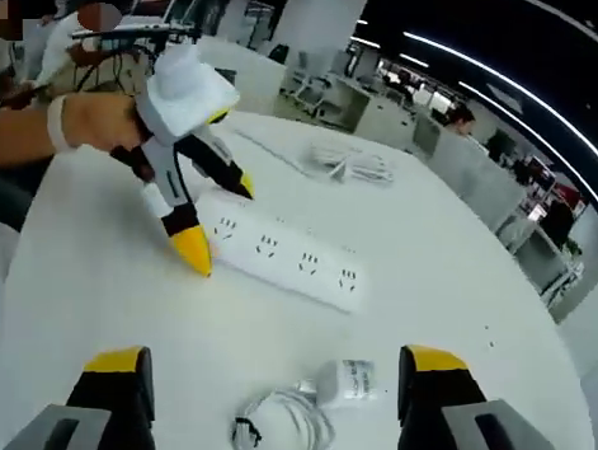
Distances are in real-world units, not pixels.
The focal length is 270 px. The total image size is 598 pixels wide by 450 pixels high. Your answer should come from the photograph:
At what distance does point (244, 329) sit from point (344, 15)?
5110mm

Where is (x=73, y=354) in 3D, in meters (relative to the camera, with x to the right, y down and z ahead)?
(-0.170, 0.097, 0.131)

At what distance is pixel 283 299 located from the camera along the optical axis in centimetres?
26.1

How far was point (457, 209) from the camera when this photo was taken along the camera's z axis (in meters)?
0.77

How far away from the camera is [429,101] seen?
4248mm

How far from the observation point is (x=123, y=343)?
161mm

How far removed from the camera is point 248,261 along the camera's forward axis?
0.26 m

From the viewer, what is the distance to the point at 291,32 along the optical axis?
3820 mm

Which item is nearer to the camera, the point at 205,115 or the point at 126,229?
the point at 205,115

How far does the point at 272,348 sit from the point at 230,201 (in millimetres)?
165

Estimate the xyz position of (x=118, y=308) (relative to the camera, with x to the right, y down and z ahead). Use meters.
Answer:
(-0.150, 0.069, 0.180)

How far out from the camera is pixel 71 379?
11.7 cm

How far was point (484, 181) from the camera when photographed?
3.246 feet

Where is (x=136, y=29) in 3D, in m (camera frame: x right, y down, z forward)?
(-0.398, -0.511, 0.455)

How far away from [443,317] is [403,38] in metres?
5.66

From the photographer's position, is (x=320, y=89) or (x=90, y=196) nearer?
(x=90, y=196)

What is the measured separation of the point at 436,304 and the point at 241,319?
0.29m

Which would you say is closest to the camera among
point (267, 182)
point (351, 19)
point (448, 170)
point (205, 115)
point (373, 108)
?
point (205, 115)

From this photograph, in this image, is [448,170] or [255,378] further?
[448,170]

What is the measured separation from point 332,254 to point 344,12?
5016mm

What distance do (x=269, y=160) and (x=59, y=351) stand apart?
17.10 inches

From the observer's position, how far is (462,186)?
3.590 feet

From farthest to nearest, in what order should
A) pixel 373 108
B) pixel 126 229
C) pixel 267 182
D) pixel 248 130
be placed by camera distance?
1. pixel 373 108
2. pixel 248 130
3. pixel 267 182
4. pixel 126 229
